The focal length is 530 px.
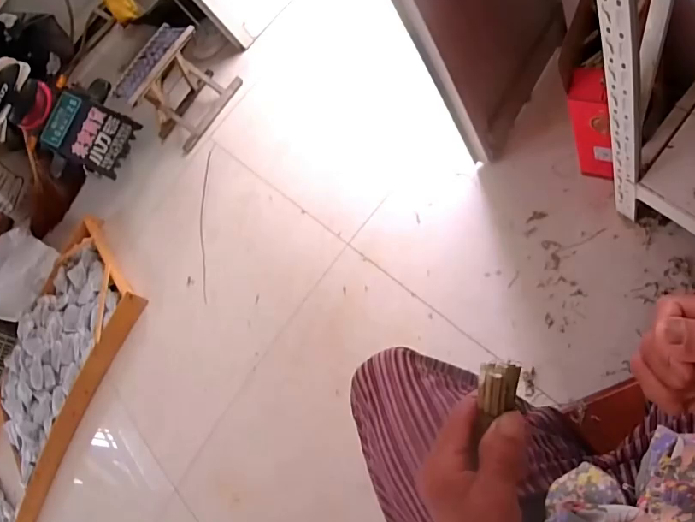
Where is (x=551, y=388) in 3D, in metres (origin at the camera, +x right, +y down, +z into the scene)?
(0.400, 0.250, 0.962)

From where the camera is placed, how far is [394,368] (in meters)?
0.624

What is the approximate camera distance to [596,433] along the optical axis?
50.5cm

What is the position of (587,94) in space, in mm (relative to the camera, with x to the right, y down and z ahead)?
(437, -334, 899)

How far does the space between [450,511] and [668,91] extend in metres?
1.088

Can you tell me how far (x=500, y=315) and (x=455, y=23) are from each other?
61.3 centimetres

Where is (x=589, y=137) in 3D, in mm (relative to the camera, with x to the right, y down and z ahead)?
(473, -265, 967)

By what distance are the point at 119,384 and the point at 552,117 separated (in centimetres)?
154.2

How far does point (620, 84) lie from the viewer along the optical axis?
0.664m

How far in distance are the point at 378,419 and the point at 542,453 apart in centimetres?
19.5

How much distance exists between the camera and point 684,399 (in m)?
0.247

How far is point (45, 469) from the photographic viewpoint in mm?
1626

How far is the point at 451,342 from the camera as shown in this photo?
3.603ft

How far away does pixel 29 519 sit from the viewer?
64.14 inches

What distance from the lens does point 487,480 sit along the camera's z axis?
270mm

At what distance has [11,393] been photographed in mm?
1826
